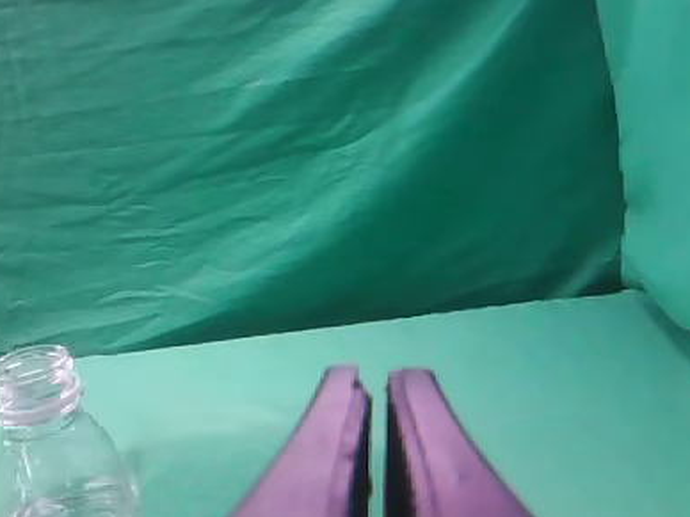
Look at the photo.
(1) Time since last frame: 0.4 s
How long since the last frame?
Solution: 0.4 seconds
(2) Please give distance of the bottle located at column 63, row 510 from the spot at column 59, row 13.
Solution: 0.474 m.
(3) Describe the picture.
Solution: Two purple gripper fingers reach over a green surface with green cloth behind it, and a clear, open bottle stands at the lower left.
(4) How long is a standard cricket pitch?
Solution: A cricket pitch is about 20 metres (22 yards) long between the wickets.
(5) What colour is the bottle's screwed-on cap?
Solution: The bottle has no cap on.
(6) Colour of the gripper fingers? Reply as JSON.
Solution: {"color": "purple"}
